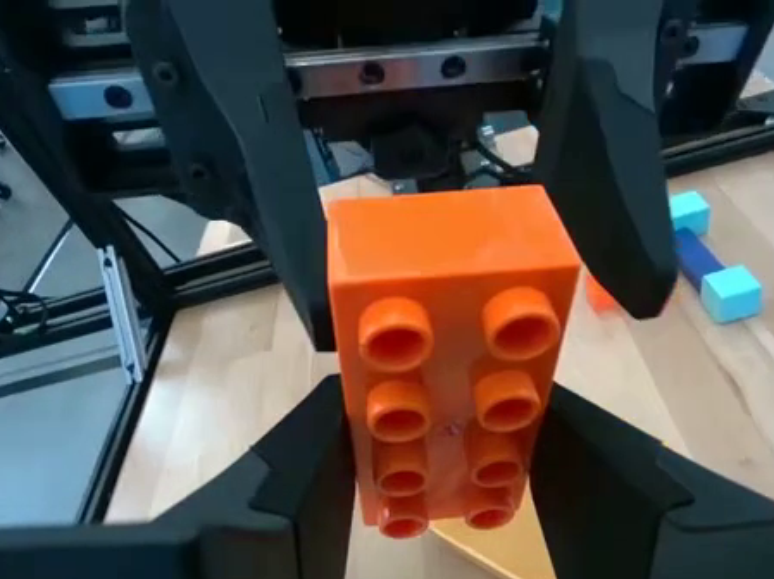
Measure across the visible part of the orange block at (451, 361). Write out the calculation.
True size ≈ 3.0 cm
Edges: (342, 370), (557, 354)
Size in the image = √((557 - 342)² + (370 - 354)²) = 216 px
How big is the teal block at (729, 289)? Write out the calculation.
True size ≈ 4.0 cm
Edges: (723, 268), (739, 318)
Size in the image = √((739 - 723)² + (318 - 268)²) = 52 px
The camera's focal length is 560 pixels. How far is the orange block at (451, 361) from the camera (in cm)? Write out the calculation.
Distance from the camera = focal length · true size / size in the image = 560 · 3.0 / 216 = 7.8 cm
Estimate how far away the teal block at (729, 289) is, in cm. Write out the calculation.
Distance from the camera = focal length · true size / size in the image = 560 · 4.0 / 52 = 43.1 cm
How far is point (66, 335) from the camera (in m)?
0.69
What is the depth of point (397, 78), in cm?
13.2
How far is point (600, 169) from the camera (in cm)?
10.7
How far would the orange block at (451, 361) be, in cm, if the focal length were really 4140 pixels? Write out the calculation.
Distance from the camera = focal length · true size / size in the image = 4140 · 3.0 / 216 = 57.5 cm
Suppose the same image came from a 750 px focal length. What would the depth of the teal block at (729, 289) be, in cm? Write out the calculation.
Distance from the camera = focal length · true size / size in the image = 750 · 4.0 / 52 = 57.7 cm
